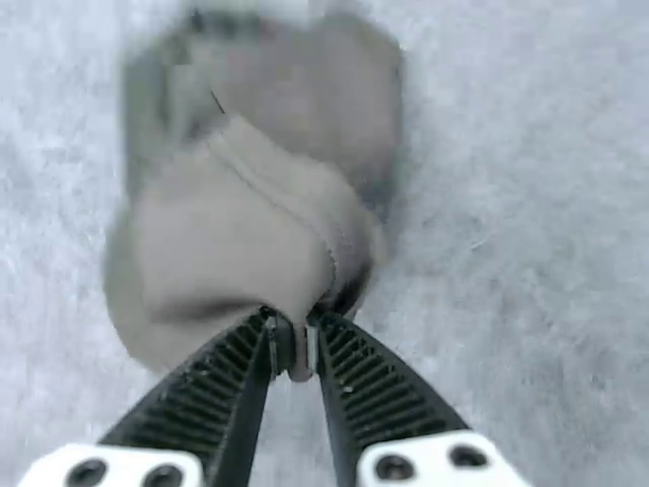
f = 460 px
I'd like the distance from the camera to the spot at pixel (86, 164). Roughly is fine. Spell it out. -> twenty-seven centimetres
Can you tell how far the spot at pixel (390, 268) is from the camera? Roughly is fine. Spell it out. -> twenty-six centimetres
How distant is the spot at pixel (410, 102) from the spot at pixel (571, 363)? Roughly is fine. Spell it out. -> seventeen centimetres
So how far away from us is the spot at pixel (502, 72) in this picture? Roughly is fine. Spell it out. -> twenty-seven centimetres
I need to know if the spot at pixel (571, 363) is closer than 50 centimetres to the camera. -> yes
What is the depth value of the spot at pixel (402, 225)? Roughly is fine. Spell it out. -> twenty-six centimetres
